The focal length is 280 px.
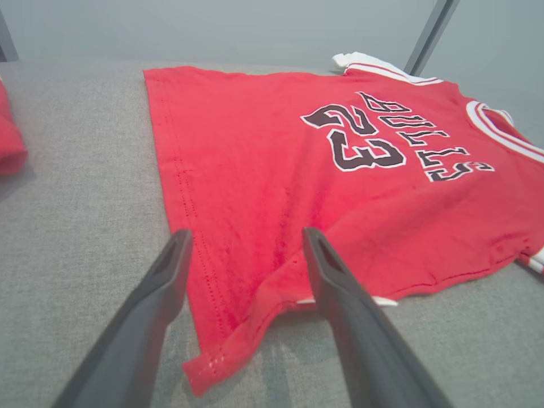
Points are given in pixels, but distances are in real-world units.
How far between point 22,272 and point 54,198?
52mm

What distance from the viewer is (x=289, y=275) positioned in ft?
0.49

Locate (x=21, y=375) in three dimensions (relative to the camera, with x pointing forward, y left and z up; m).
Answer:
(0.116, 0.115, -0.079)

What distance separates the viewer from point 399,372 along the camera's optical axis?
0.06m

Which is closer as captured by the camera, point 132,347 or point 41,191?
point 132,347

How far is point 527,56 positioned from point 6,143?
1.26 meters

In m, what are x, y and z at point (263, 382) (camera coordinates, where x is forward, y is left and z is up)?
(0.139, 0.005, -0.089)

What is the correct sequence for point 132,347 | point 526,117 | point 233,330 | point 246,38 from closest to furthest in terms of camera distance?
point 132,347
point 233,330
point 526,117
point 246,38

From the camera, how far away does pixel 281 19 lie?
23.89 inches

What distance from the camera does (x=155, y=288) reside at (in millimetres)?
80

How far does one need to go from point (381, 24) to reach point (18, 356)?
84.8 centimetres

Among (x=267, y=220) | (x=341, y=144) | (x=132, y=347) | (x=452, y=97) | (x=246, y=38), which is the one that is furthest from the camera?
(x=246, y=38)

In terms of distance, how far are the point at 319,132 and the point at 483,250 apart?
0.511 ft

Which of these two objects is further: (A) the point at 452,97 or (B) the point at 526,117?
(B) the point at 526,117

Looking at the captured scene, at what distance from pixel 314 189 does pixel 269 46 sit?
56.3cm

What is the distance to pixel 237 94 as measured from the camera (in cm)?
29.1

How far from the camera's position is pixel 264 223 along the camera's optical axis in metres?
0.19

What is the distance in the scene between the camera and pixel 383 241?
19.1cm

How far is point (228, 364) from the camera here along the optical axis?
129 millimetres

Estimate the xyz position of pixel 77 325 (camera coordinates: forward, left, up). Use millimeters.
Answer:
(133, 98, -61)

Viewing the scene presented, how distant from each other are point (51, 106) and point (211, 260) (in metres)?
0.22

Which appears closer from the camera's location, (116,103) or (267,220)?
(267,220)

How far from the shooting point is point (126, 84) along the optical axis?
0.920ft
